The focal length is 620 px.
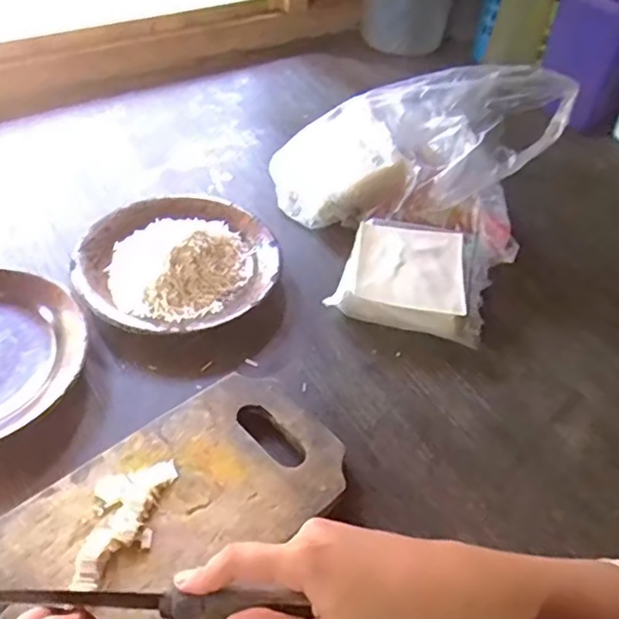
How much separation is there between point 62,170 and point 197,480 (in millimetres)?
441

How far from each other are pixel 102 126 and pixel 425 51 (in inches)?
21.13

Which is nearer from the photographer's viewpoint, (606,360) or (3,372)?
(3,372)

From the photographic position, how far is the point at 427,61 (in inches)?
39.96

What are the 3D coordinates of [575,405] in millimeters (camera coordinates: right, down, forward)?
(225, 81, 533)

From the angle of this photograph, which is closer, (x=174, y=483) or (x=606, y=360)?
(x=174, y=483)

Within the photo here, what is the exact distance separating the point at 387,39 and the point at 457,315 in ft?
2.19

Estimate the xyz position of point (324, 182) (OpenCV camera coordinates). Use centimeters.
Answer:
(1.6, -13.7, 66.6)

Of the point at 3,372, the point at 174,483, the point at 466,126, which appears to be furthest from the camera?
the point at 466,126

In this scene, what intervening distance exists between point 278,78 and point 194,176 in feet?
0.97

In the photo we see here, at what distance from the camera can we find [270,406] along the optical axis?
0.48 metres

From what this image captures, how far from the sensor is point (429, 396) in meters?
0.53

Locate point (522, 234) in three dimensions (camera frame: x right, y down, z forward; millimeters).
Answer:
(233, -82, 686)

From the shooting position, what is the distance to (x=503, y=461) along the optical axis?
0.49 meters

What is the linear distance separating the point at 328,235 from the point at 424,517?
1.072ft

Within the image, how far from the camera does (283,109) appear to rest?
871mm

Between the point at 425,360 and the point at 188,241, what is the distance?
0.780ft

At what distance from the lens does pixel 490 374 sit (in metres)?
0.55

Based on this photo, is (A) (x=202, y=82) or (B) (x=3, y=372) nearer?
(B) (x=3, y=372)

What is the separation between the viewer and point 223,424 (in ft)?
1.54

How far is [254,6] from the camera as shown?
0.98m

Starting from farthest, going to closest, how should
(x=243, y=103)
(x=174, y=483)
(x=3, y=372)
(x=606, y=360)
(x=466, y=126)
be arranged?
(x=243, y=103), (x=466, y=126), (x=606, y=360), (x=3, y=372), (x=174, y=483)

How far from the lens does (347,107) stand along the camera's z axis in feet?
2.25
